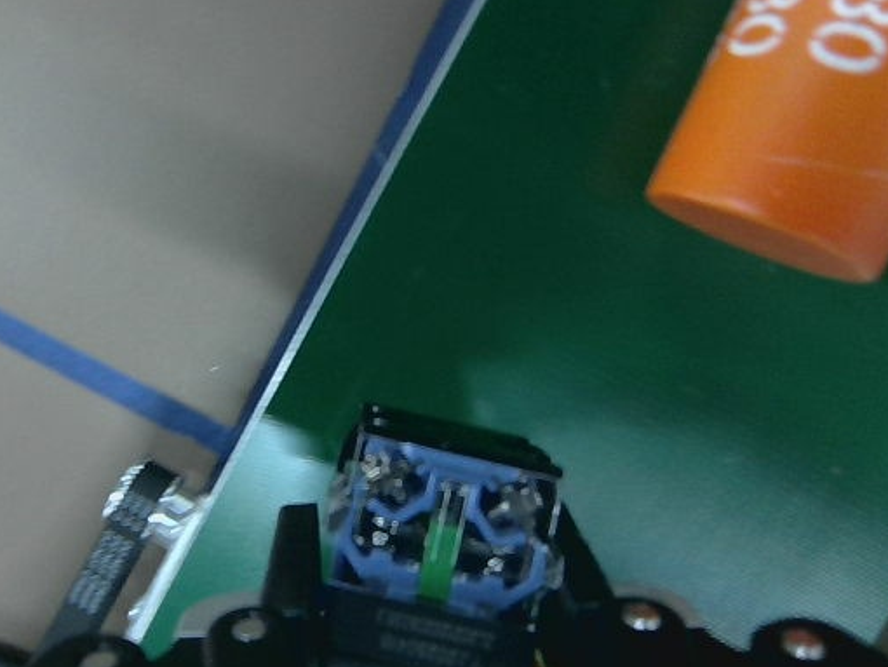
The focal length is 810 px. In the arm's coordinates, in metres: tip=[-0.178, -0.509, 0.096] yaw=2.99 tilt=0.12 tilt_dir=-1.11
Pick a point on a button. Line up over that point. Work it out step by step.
Button: at (443, 528)
Where the gripper would land: (419, 550)
Error right in the picture ≈ 0.004 m
Error up in the picture ≈ 0.013 m
Picture right, in the arm's axes = (cos(yaw), sin(yaw)) = (cos(2.99), sin(2.99)) = (-0.989, 0.151)
Picture up, in the arm's axes = (-sin(yaw), cos(yaw)) = (-0.151, -0.989)
Move = error right * picture right + error up * picture up = 0.004 * (-0.989, 0.151) + 0.013 * (-0.151, -0.989) = (-0.006, -0.012) m
Target = tip + move = (-0.178, -0.509) + (-0.006, -0.012) = (-0.184, -0.521) m
Length of the move = sqrt((-0.006)^2 + (-0.012)^2) = 0.013 m
Lined up before moving (within 0.02 m)? 0.013 < 0.02, so yes
